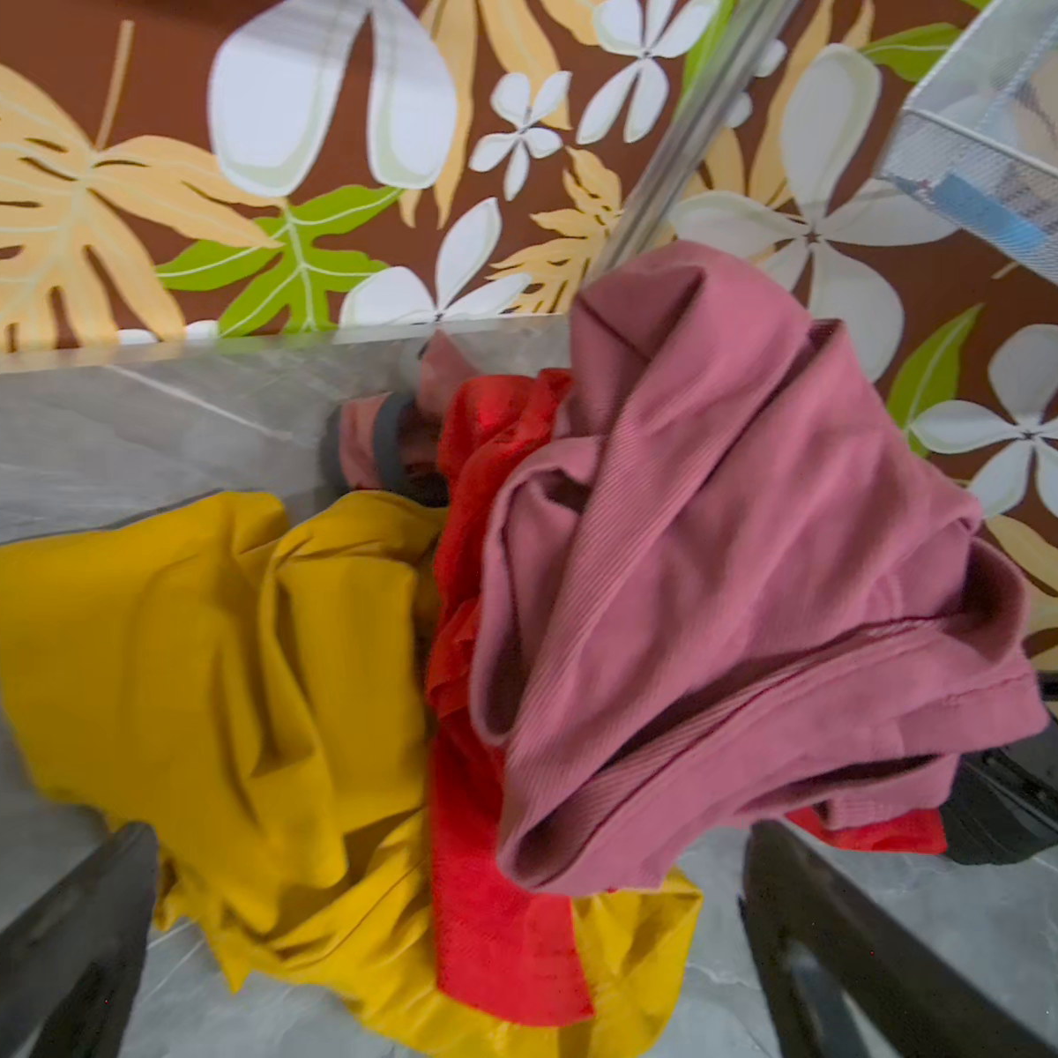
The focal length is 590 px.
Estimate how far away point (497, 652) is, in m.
0.195
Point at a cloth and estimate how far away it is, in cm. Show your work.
Location: (748, 626)
Endpoints: (478, 615), (952, 484)
Apparent span = sqrt((952 - 478)^2 + (615 - 484)^2) = 492 px
Real span ≈ 14.6 cm
Depth = focal length * real span / apparent span = 590 * 14.6 / 492 = 17.5 cm
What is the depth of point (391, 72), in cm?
39.0
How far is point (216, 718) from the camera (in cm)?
25.2
